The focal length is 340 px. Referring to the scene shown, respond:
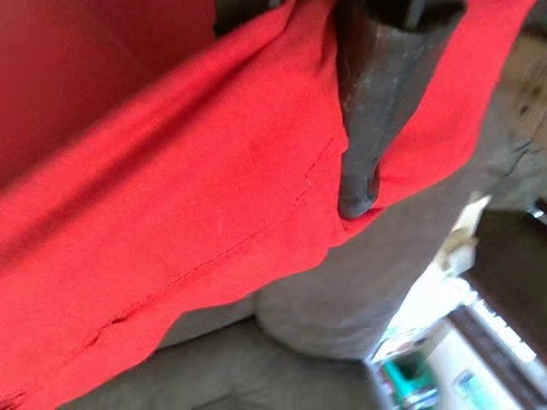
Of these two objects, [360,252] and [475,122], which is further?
[360,252]

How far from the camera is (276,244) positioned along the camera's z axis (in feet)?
0.266

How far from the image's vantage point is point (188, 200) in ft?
0.205

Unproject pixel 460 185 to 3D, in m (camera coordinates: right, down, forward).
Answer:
(0.229, -0.029, 0.414)

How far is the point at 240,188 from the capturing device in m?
0.064

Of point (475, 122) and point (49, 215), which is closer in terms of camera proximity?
point (49, 215)

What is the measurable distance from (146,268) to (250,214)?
2.4cm

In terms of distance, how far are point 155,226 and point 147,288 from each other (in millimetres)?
17

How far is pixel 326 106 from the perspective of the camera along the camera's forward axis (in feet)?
0.198

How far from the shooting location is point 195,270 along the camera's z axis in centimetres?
7.4

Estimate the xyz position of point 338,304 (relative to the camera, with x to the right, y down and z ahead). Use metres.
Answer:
(0.105, 0.159, 0.560)

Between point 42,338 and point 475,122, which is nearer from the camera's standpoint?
point 42,338

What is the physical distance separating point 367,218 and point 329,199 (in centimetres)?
2.7

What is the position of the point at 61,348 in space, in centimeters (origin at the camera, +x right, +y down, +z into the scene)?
(-4.8, 3.1, 7.5)

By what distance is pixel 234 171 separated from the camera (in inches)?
2.42

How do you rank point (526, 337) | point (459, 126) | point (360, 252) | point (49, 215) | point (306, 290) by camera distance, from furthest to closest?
1. point (526, 337)
2. point (306, 290)
3. point (360, 252)
4. point (459, 126)
5. point (49, 215)

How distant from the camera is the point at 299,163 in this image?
64 millimetres

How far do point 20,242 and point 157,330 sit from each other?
0.037 meters

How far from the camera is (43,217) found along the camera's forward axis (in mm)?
61

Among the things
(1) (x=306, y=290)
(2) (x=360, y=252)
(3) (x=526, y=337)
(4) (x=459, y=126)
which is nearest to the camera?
(4) (x=459, y=126)

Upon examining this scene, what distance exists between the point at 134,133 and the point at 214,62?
0.061 feet

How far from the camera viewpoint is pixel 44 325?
70mm

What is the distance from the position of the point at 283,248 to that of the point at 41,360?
6.0 cm
